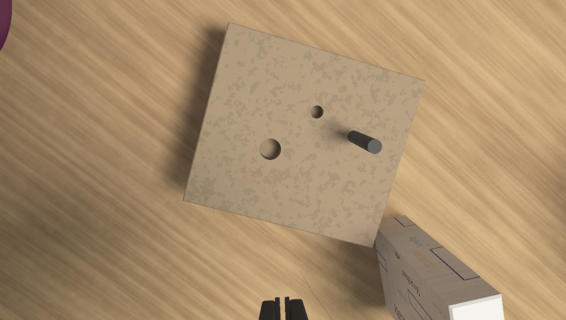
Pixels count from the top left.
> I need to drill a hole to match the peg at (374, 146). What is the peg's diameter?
approx. 0.2 in
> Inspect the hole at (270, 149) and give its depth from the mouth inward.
approx. 0.3 in
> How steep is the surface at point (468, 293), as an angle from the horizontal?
approx. 90°
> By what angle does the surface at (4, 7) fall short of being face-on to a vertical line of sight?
approx. 89°
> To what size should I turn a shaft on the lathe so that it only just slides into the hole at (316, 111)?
approx. 0.2 in
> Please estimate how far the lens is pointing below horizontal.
approx. 80°
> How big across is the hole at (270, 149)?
approx. 0.4 in
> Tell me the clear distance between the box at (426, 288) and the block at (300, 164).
approx. 0.3 in
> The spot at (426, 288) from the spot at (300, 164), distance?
approx. 2.7 in
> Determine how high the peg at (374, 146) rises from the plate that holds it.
approx. 1.3 in
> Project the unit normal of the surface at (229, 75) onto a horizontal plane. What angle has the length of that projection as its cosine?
approx. 90°
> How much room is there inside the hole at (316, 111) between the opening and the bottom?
approx. 0.3 in
